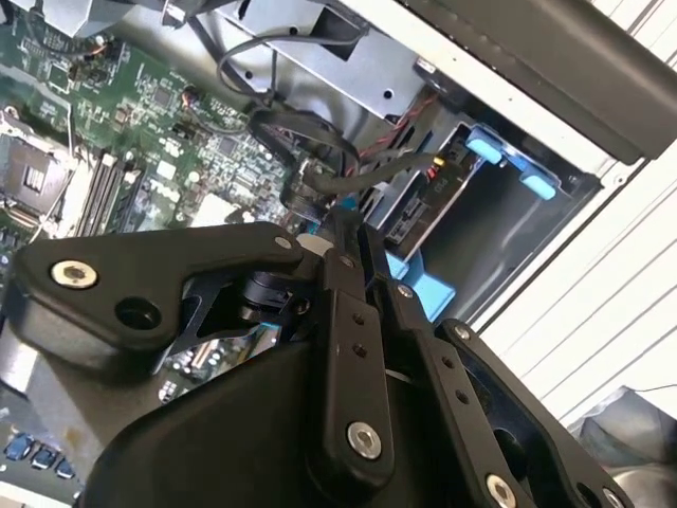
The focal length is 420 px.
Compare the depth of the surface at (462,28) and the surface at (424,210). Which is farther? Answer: surface at (424,210)
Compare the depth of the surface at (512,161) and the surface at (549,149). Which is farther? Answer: surface at (512,161)
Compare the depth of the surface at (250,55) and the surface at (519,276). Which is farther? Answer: surface at (250,55)
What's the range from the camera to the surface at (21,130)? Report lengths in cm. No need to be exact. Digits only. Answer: 33
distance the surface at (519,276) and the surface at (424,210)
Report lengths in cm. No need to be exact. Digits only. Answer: 6
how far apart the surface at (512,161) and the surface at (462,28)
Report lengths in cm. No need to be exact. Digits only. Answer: 8
